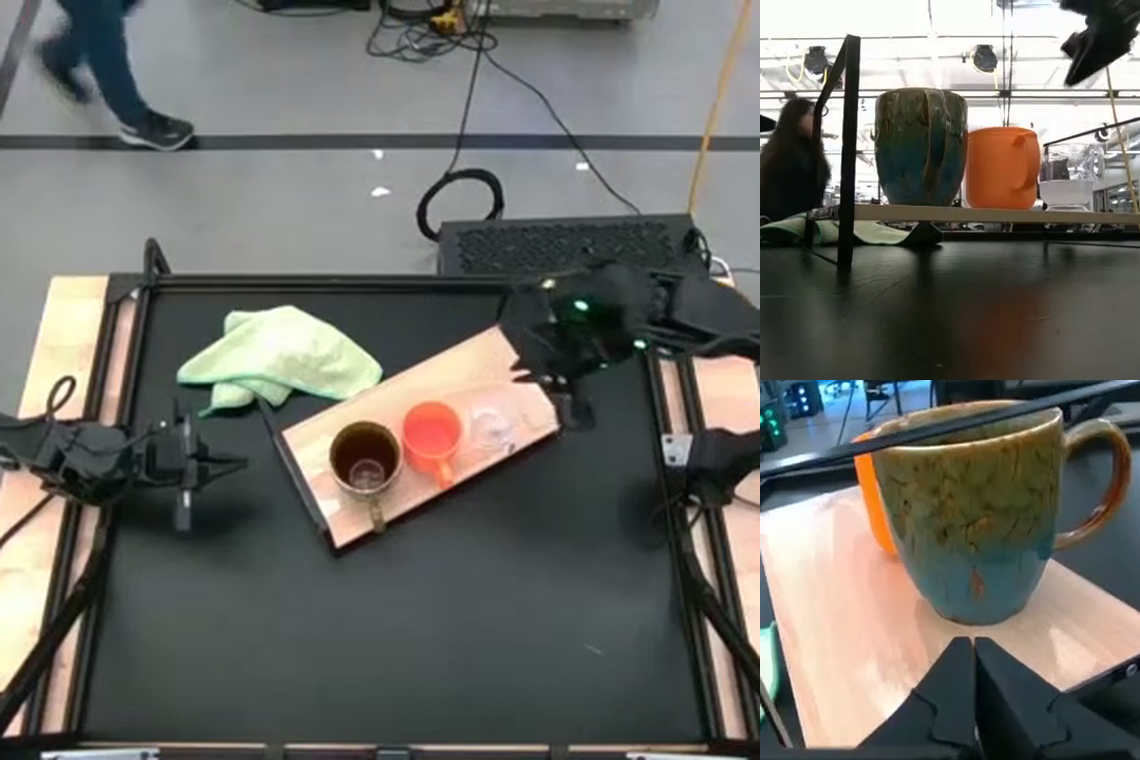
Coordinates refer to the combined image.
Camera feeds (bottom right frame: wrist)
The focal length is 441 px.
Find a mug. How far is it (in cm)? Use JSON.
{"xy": [969, 497], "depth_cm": 20.8}
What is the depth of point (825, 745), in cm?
21.5
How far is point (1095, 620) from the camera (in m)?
0.26
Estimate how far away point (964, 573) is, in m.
0.23
